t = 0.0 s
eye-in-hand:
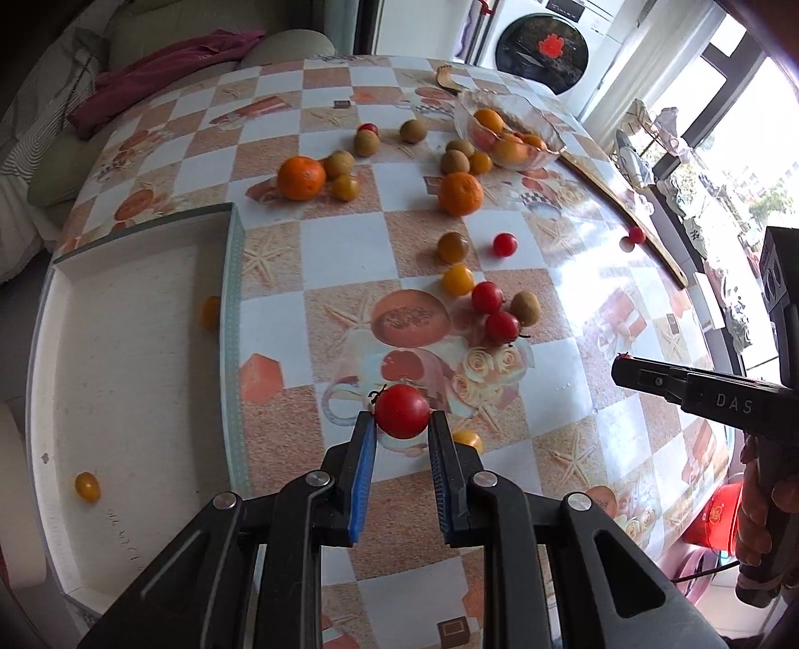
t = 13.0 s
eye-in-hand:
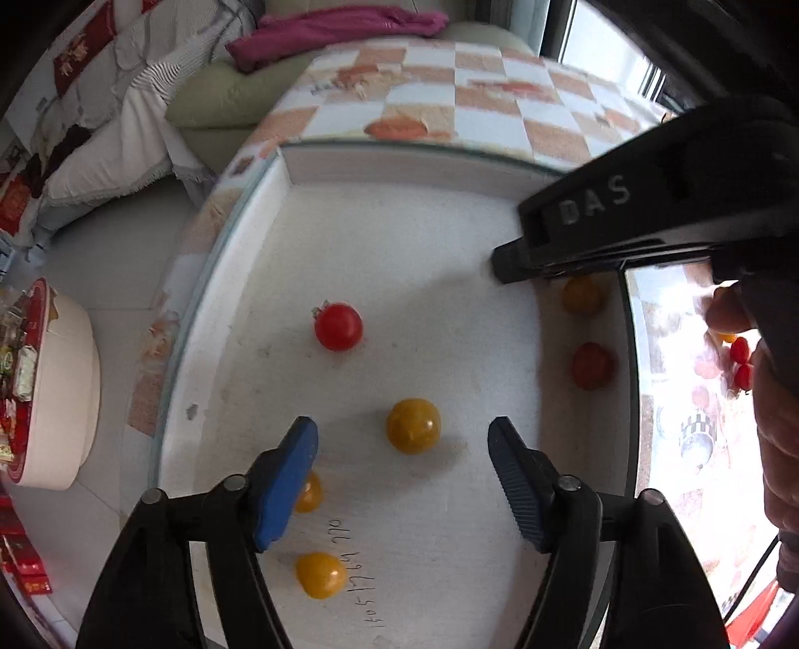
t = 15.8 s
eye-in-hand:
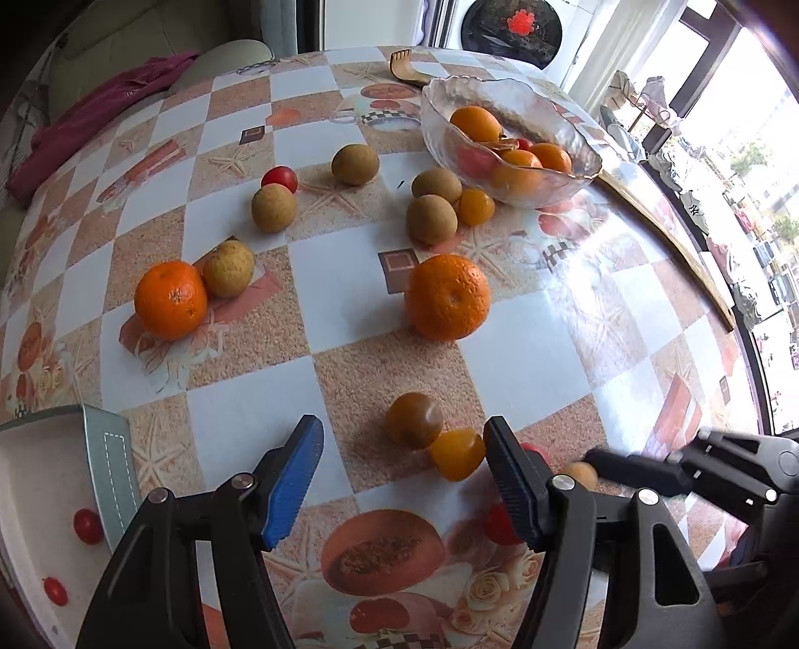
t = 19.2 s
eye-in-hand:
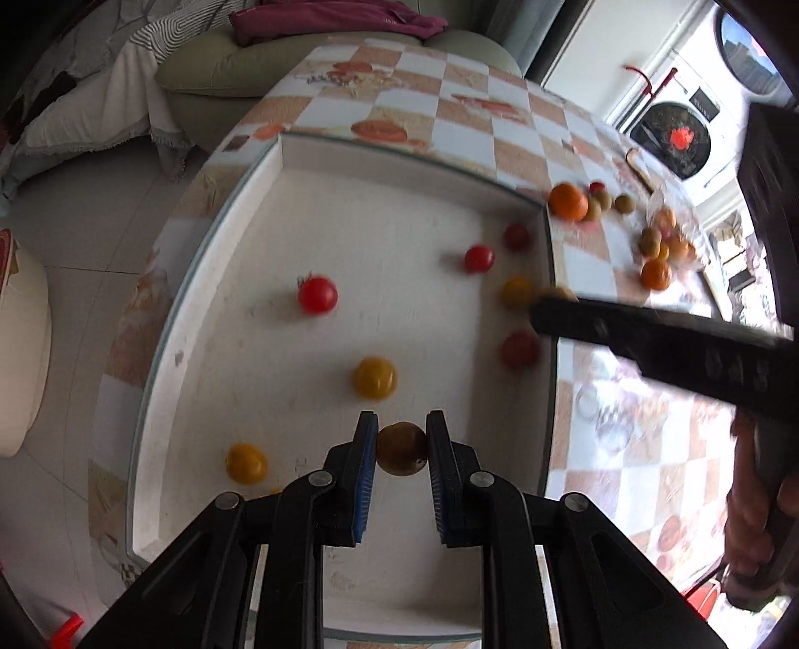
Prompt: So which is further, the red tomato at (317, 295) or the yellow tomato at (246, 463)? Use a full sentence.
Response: Of the red tomato at (317, 295) and the yellow tomato at (246, 463), the one sitting further away is the red tomato.

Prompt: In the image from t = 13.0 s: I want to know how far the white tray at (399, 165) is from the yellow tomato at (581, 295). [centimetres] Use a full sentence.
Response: Measured point to point, the white tray at (399, 165) and the yellow tomato at (581, 295) are 13.2 centimeters apart.

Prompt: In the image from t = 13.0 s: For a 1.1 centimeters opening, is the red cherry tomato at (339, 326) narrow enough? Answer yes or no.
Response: No

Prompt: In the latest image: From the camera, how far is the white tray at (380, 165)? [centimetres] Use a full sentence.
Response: The white tray at (380, 165) lies at roughly 19.8 centimeters from the camera.

